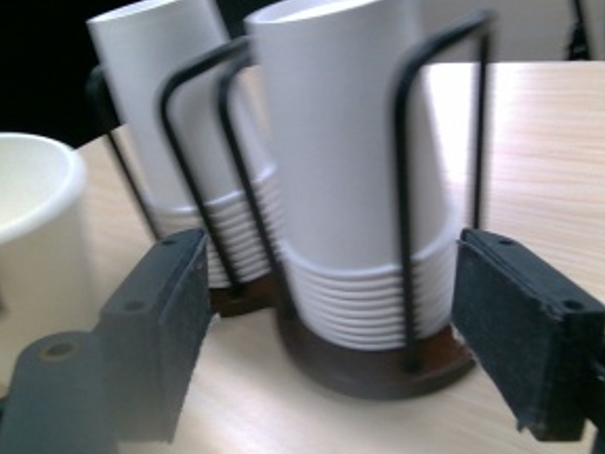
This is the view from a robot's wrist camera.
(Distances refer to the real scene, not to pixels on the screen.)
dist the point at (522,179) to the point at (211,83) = 208 millimeters
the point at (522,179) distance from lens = 297 millimeters
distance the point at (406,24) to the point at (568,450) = 152 millimeters
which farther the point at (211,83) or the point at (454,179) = the point at (454,179)
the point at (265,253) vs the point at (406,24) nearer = the point at (406,24)
